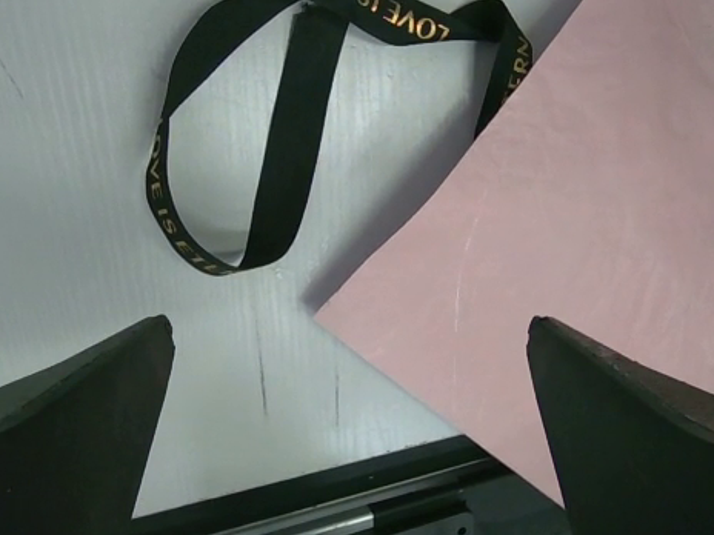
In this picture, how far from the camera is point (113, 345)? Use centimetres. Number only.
11.4
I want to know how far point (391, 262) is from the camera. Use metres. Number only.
0.295
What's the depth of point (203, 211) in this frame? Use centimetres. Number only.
26.8
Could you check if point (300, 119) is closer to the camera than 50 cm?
Yes
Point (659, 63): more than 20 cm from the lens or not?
Yes
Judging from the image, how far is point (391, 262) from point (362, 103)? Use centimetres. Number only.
8.0
